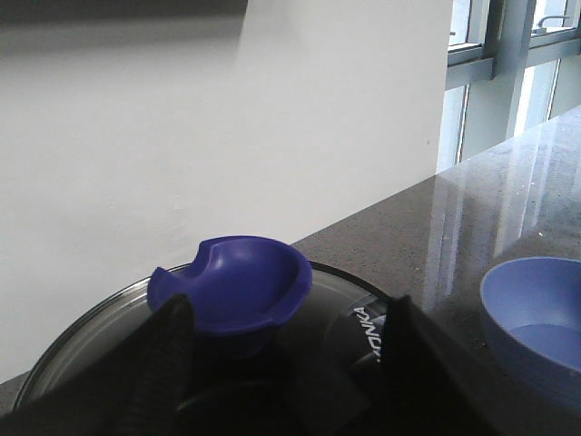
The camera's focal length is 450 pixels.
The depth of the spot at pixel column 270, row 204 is 531 millimeters.
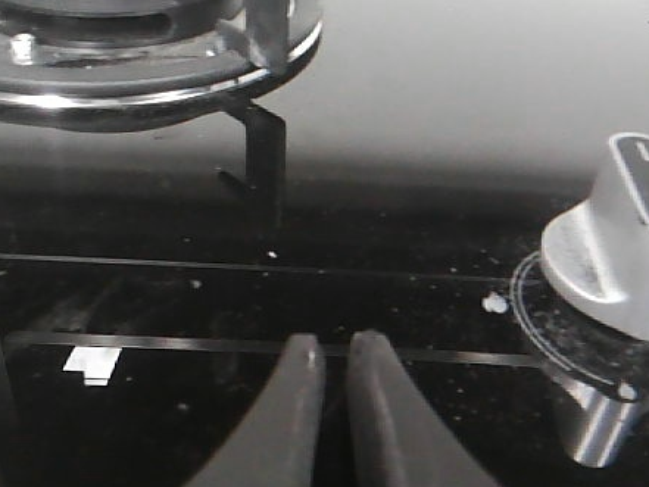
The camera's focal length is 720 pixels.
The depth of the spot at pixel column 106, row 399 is 157 millimeters.
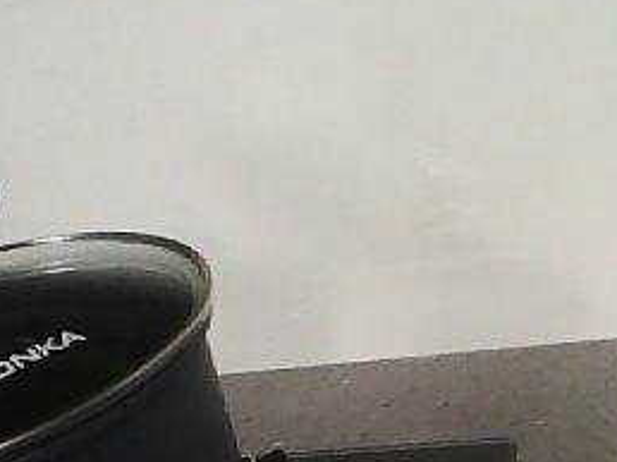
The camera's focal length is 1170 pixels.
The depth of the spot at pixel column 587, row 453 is 515 millimeters.
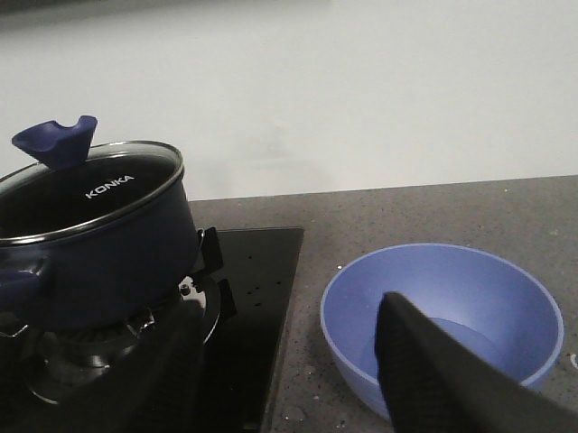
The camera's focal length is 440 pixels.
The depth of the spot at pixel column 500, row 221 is 498 millimeters.
